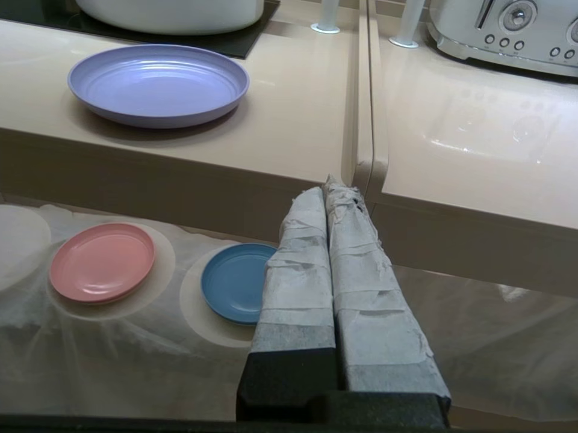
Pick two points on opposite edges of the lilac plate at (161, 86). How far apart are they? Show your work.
Physical span ≈ 19.9 cm
Edge pixels: (68, 86), (248, 86)
Span in pixels = 248 − 68 = 180 px
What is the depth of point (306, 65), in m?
0.59
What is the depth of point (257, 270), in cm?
81.4
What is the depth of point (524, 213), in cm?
37.8
